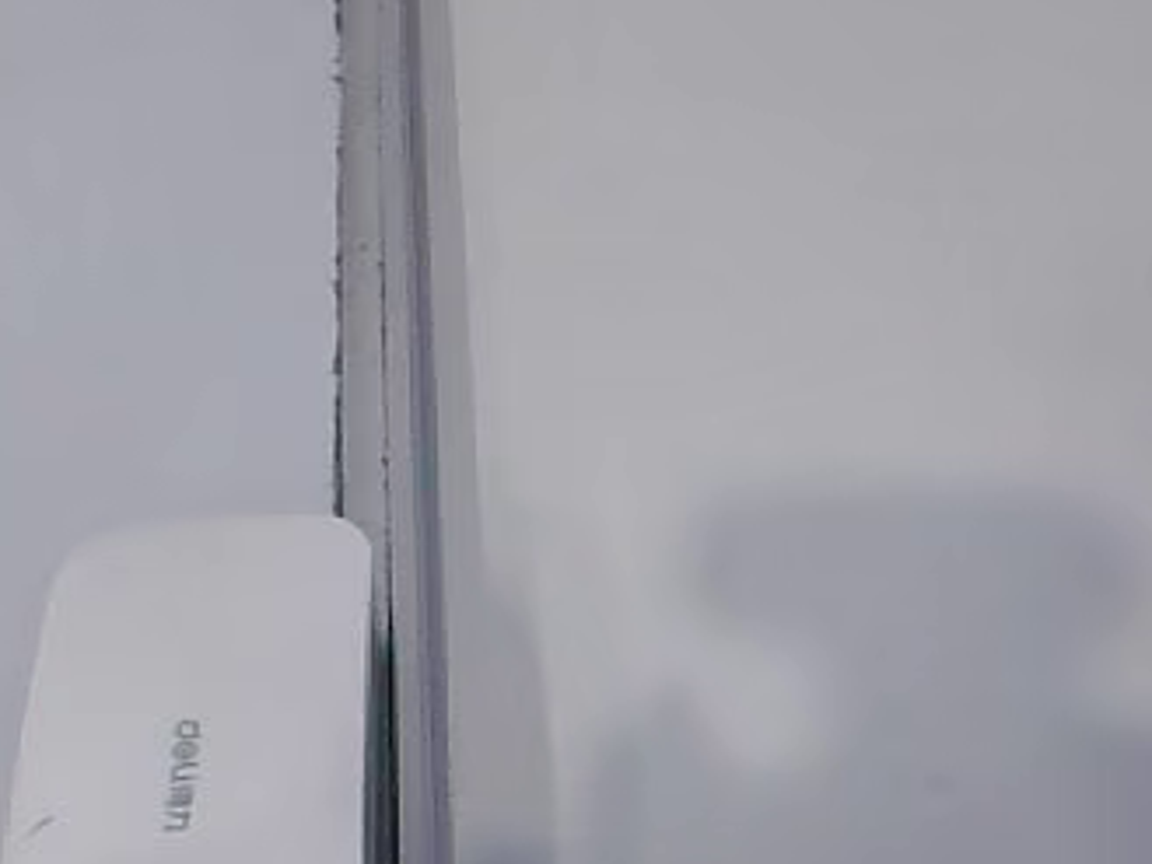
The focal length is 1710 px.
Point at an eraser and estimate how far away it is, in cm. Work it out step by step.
Location: (187, 820)
Edge pixels: (3, 837), (371, 846)
Size in pixels = sqrt((371 - 3)**2 + (846 - 837)**2) = 368 px
Physical size ~ 6.3 cm
Depth = focal length * physical size / size in pixels = 1710 * 6.3 / 368 = 29.3 cm
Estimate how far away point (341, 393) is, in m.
0.40
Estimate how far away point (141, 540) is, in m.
0.34
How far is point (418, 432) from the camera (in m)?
0.40
